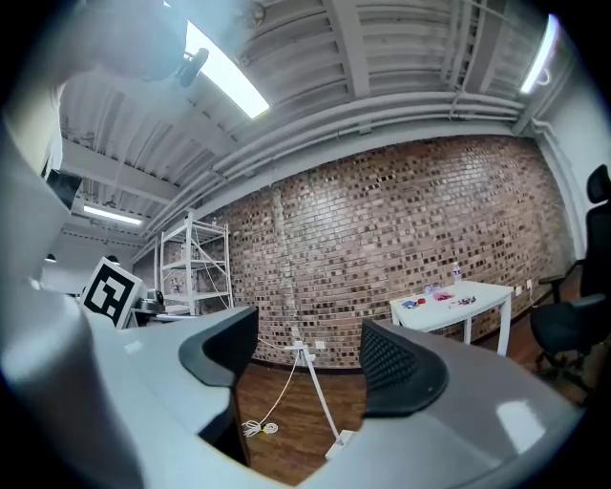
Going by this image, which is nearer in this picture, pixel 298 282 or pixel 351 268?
pixel 351 268

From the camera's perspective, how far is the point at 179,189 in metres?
2.176

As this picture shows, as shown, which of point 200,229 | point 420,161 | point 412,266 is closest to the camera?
point 412,266

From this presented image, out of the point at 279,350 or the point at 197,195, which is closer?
the point at 279,350

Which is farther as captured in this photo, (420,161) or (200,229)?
(200,229)

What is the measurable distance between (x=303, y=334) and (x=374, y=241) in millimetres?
1219

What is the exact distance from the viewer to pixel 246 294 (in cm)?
170.0

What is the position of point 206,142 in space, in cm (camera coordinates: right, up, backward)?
(-115.1, 111.6, -128.7)

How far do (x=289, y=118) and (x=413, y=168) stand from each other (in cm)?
157.7

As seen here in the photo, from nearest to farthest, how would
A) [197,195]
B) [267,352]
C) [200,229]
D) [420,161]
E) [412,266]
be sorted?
1. [412,266]
2. [420,161]
3. [267,352]
4. [200,229]
5. [197,195]

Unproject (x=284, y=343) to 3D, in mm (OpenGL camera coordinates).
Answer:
(-242, -1186, -1423)

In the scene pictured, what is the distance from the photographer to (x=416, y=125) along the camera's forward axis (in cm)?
126.5

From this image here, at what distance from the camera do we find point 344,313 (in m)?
1.283

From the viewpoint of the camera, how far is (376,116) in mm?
1127

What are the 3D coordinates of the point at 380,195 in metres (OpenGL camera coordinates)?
(0.758, 0.448, -1.347)

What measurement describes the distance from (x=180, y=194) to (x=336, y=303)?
8.927 ft

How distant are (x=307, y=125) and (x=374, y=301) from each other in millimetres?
2063

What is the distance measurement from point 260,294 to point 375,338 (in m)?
1.780

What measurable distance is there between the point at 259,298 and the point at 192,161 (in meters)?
2.289

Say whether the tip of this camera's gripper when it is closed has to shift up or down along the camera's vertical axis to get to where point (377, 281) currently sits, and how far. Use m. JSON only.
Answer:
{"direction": "down", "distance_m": 0.339}

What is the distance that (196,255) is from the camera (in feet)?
6.114

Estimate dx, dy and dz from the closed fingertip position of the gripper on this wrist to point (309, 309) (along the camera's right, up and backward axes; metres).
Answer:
(0.044, -0.680, -1.297)

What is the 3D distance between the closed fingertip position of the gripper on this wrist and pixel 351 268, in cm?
132.7

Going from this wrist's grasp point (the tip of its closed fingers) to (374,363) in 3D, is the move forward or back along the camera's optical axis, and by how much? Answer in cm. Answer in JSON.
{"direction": "back", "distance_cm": 3.9}

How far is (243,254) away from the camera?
1.816 metres

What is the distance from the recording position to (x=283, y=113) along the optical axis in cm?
140.7

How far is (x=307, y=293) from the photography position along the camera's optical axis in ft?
4.732
